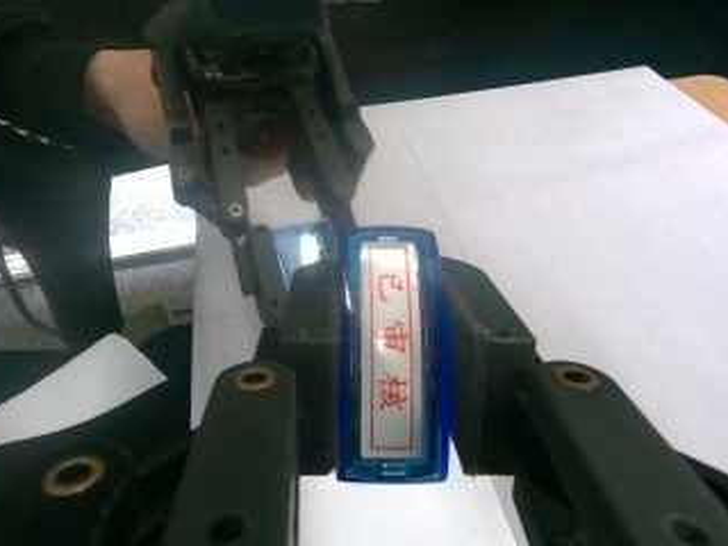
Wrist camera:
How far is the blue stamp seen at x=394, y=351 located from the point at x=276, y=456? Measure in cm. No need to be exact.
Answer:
That's roughly 3 centimeters.
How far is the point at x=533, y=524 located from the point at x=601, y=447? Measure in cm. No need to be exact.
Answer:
That's roughly 2 centimeters.
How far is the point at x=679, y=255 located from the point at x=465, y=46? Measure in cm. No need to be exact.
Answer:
That's roughly 82 centimeters.
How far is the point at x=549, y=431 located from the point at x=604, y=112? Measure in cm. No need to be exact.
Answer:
That's roughly 51 centimeters.
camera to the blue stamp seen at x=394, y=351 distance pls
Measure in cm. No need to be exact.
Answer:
Looks like 8 centimeters.
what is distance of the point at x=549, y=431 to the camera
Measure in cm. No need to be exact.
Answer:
That's 6 centimeters.
